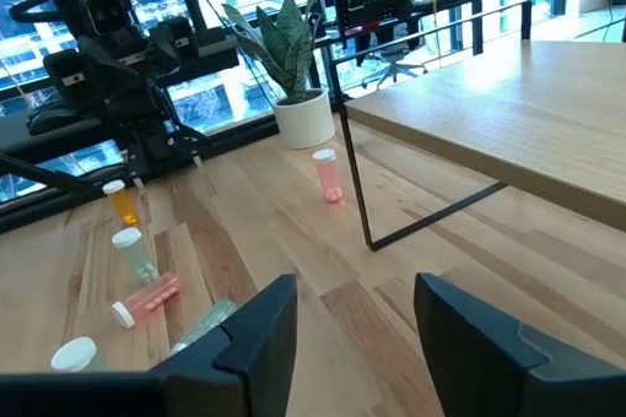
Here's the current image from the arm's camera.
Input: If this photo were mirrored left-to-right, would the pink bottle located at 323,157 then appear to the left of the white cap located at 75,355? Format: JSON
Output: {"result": "yes"}
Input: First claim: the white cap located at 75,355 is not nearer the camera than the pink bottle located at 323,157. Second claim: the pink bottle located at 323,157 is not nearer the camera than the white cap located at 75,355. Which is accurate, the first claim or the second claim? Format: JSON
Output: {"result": "the second claim"}
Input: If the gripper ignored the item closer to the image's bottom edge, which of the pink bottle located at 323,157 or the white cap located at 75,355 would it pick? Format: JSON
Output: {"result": "the pink bottle"}
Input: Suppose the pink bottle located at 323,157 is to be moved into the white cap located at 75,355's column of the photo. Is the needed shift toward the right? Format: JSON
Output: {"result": "no"}
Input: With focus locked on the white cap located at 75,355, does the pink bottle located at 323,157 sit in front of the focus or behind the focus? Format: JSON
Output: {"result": "behind the focus"}
